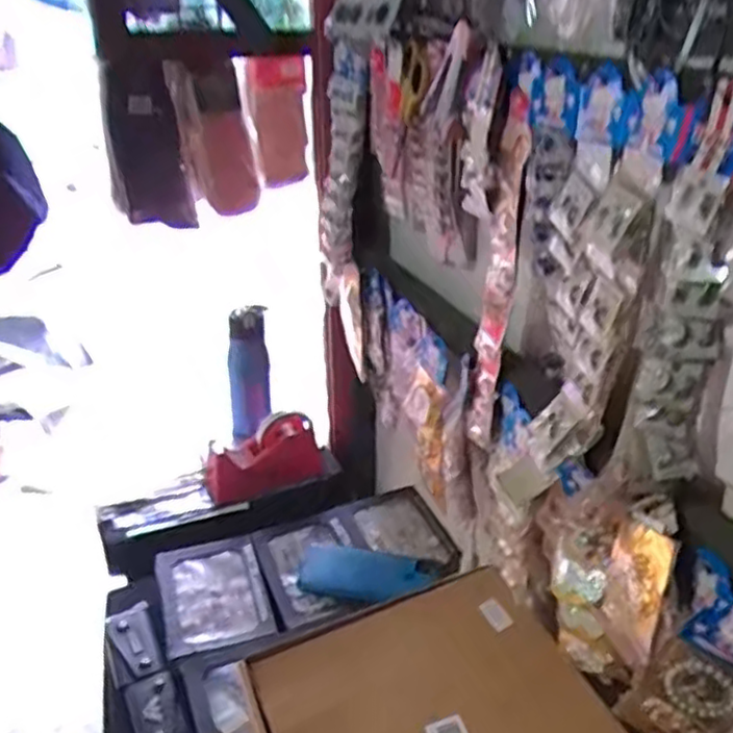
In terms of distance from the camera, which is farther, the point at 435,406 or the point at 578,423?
the point at 435,406

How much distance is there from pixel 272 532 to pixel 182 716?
0.28 m

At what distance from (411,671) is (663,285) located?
402mm

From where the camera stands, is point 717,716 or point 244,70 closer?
point 717,716

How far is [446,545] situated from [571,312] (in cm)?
48.6

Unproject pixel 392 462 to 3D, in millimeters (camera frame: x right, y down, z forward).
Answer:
(34, 129, 996)

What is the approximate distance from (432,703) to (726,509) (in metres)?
0.30

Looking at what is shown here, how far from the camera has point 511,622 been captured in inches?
26.89

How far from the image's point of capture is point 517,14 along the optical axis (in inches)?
23.40

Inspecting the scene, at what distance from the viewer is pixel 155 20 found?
1.02 metres

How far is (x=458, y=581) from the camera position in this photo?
2.354 ft

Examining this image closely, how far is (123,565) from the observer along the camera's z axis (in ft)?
3.24

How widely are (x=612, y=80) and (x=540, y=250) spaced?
0.447 feet

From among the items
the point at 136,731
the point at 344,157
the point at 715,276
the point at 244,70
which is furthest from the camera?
the point at 244,70

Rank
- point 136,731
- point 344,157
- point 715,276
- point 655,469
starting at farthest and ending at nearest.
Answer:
point 344,157, point 136,731, point 655,469, point 715,276

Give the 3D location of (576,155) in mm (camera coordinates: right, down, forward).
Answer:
(140, -141, 496)

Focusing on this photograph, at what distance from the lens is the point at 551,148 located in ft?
1.68

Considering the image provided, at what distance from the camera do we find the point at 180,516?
100.9cm

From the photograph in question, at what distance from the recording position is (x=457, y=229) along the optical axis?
0.72m

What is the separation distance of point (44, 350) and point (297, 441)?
1393 millimetres

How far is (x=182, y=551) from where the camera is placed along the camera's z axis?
0.94 m

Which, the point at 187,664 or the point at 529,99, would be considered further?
the point at 187,664

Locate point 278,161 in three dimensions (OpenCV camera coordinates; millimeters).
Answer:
(-134, -311, 1128)
